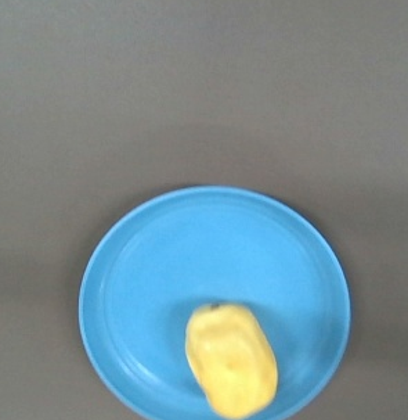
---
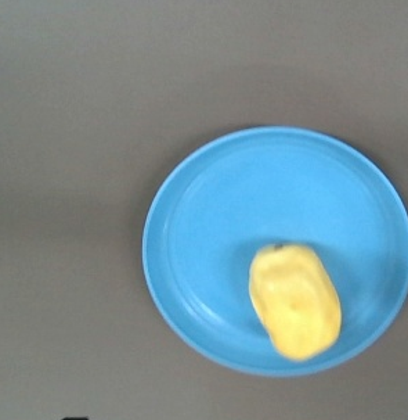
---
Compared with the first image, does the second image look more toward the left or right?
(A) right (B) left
B
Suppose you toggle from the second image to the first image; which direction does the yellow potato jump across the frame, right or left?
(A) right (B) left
B
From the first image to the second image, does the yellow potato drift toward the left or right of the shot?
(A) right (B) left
A
